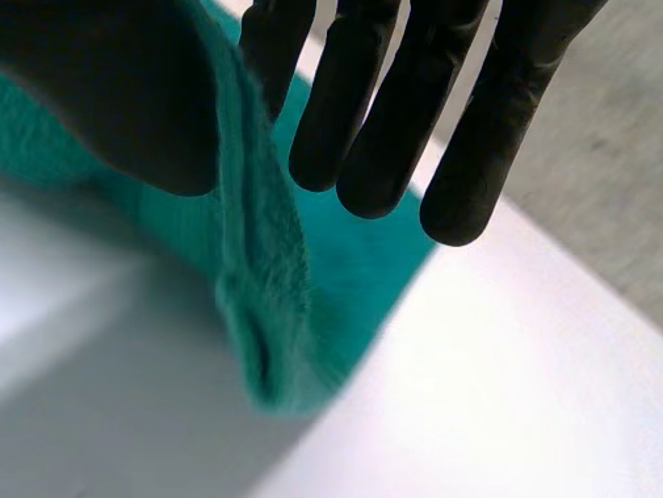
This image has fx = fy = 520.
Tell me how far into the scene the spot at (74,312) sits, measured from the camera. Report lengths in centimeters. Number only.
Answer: 17.7
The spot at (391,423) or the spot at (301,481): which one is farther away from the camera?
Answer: spot at (391,423)
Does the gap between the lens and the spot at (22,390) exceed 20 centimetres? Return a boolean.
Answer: false
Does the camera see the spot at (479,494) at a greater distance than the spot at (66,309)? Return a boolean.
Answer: true
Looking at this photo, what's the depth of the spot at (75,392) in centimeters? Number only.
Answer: 15.8
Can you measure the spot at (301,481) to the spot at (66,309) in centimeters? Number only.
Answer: 10.4
